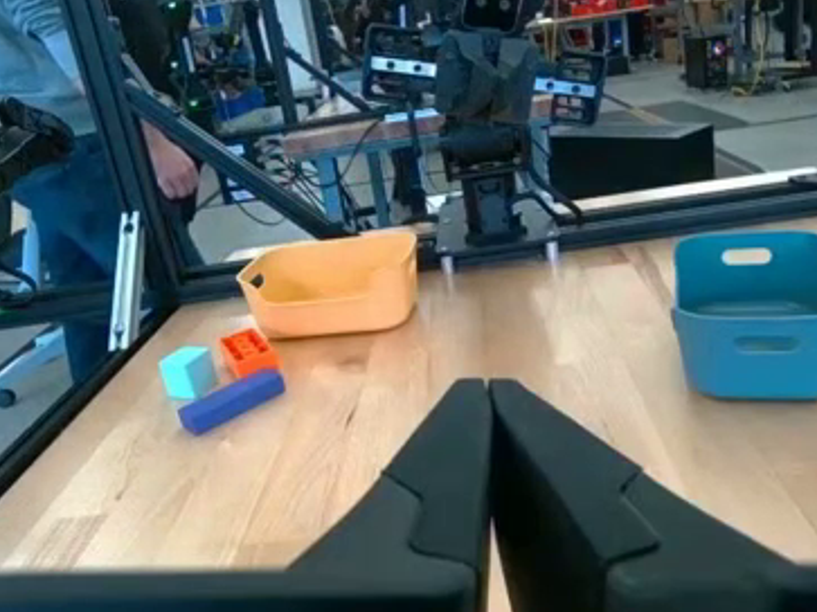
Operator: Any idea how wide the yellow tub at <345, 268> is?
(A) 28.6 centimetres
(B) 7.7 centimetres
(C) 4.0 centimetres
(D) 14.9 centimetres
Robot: (D) 14.9 centimetres
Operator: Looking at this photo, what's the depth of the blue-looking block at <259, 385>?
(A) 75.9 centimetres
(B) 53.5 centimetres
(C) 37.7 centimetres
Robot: (B) 53.5 centimetres
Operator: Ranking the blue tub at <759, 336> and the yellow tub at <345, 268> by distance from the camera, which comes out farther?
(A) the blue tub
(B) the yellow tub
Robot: (B) the yellow tub
